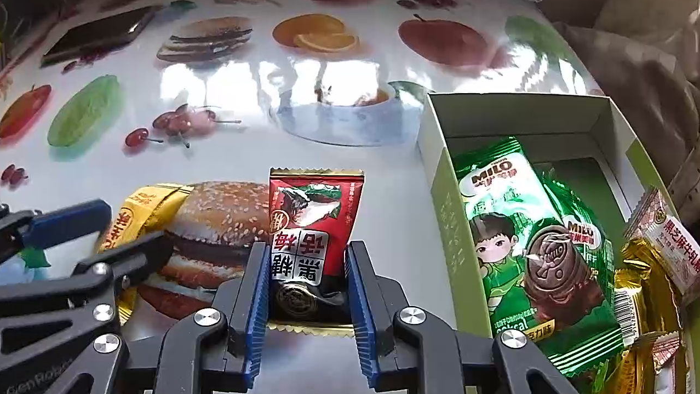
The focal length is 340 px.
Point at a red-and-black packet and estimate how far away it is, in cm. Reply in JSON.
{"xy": [313, 204], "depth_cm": 12.3}
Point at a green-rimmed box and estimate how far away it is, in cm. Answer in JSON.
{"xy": [584, 137], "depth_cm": 17.8}
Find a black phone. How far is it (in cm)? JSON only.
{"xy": [109, 33], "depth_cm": 32.9}
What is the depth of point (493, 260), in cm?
11.8
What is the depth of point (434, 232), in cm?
15.9
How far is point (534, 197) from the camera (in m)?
0.129
